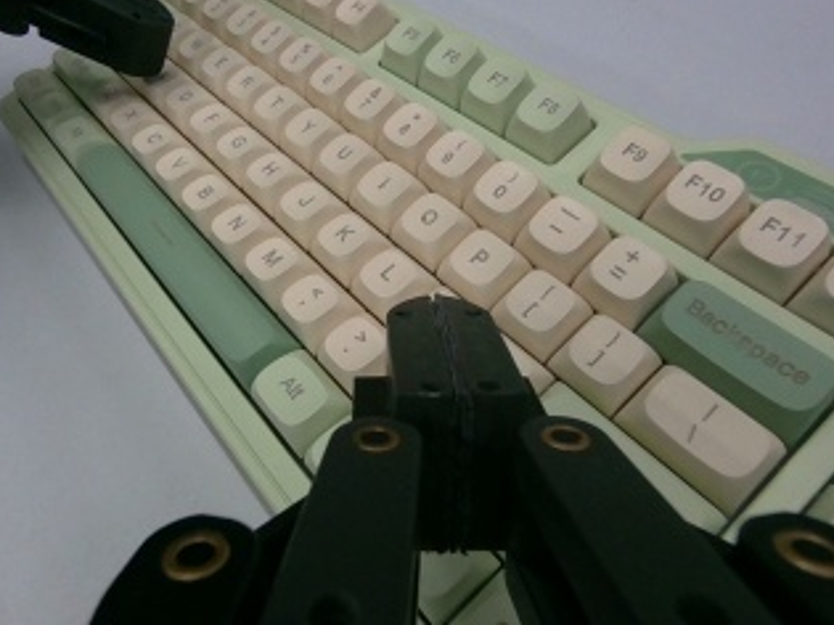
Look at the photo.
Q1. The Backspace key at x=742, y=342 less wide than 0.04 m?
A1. yes

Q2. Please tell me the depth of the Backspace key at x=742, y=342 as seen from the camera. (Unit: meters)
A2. 0.117

